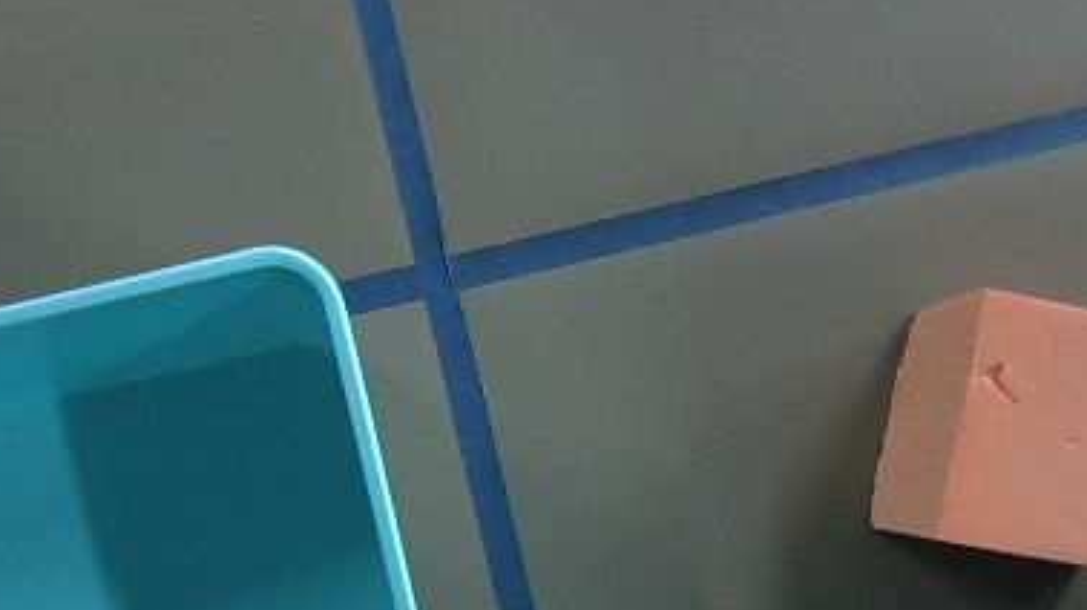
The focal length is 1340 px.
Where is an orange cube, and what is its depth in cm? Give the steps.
Position in the image: (1053, 435)
Edge pixels: (1027, 553), (1078, 308)
Apparent span = √((1078 − 1027)² + (553 − 308)²) = 250 px
Physical span ≈ 5.9 cm
Distance from the camera = focal length × physical span ÷ apparent span = 1340 × 5.9 ÷ 250 = 31.6 cm
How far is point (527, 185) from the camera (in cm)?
36.8
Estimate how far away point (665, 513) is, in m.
0.374
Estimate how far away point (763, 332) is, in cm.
37.2
